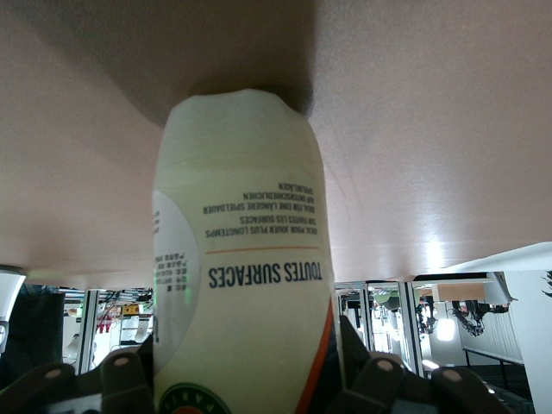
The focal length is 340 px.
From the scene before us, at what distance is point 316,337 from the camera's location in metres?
0.112

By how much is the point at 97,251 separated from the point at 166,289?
433 millimetres

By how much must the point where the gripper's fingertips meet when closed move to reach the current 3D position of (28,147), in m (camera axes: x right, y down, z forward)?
(-0.125, -0.096, 0.014)

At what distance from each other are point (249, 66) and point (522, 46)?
9.7 cm

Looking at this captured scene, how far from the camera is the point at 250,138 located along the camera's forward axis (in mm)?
119

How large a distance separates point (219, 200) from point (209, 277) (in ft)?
0.084

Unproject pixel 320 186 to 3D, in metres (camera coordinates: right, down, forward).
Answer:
(0.017, -0.010, 0.134)

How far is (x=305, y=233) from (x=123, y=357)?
75 millimetres

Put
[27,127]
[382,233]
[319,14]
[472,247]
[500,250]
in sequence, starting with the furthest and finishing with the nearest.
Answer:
[500,250]
[472,247]
[382,233]
[27,127]
[319,14]

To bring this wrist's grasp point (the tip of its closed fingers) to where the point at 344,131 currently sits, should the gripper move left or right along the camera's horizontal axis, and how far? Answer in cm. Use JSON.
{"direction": "right", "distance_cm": 4.4}

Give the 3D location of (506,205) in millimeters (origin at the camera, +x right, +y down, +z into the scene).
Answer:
(217, -5, 315)

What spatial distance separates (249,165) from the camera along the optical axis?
11.5cm

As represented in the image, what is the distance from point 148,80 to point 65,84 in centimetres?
3.3

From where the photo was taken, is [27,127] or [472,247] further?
[472,247]

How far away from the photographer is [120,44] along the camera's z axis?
11.1 cm

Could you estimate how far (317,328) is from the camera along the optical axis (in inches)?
4.46

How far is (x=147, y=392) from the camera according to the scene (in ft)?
0.289

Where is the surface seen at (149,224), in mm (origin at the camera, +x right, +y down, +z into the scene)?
(-134, 15, 347)

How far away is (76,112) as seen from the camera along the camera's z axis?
0.488ft

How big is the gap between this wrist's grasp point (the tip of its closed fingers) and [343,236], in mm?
282

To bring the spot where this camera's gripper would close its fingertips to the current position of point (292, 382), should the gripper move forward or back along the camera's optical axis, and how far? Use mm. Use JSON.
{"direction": "back", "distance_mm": 59}

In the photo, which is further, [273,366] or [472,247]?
[472,247]

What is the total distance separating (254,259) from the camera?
4.31 inches

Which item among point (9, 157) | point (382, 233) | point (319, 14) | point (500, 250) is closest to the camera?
point (319, 14)

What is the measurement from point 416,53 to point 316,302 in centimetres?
9.6

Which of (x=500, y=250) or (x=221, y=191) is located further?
(x=500, y=250)

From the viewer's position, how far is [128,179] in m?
0.227
